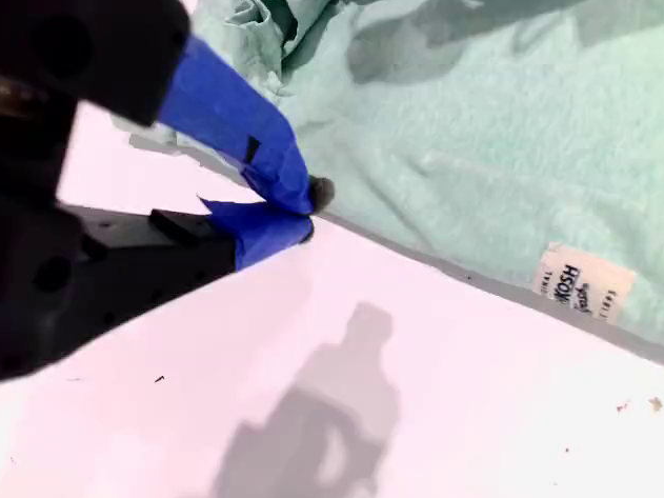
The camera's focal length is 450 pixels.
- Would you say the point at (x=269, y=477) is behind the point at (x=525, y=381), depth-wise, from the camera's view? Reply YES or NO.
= YES.
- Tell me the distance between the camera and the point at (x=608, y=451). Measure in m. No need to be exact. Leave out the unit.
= 0.10
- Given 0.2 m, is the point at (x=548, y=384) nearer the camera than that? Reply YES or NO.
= YES.
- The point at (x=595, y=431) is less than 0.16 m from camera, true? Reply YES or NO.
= YES.
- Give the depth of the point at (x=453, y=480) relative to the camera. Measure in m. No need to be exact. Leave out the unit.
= 0.12
